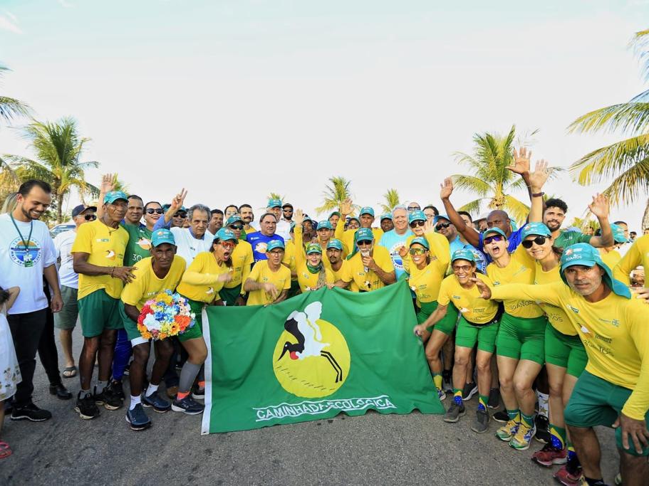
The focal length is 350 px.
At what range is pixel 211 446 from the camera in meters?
3.85

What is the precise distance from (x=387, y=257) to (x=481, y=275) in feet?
6.16

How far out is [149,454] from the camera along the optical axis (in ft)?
12.2

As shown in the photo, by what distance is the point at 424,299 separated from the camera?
5335 millimetres

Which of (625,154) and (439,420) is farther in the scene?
(625,154)

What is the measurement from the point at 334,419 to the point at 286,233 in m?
5.60

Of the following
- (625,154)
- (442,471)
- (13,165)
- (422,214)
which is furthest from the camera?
(13,165)

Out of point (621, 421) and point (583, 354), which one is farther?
point (583, 354)

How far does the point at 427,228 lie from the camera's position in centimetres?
563

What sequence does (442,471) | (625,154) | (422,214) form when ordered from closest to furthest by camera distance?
(442,471)
(422,214)
(625,154)

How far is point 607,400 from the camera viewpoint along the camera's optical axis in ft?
9.58

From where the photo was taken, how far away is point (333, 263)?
239 inches

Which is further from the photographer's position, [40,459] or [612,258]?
[612,258]

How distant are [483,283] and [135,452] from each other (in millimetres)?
4263

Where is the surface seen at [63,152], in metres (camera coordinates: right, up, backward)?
(-17.05, 5.90, -23.11)

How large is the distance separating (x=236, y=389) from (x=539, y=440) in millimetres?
3753

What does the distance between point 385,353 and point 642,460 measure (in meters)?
2.89

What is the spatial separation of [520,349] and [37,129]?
1131 inches

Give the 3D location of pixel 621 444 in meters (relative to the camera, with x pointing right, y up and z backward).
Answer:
(2.33, -1.58, -2.70)

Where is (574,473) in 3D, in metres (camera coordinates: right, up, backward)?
(2.36, -2.18, -3.25)

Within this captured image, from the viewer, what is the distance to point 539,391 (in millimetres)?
4274

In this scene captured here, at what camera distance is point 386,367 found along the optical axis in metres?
5.00

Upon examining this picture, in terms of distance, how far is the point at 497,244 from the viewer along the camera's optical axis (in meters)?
4.36
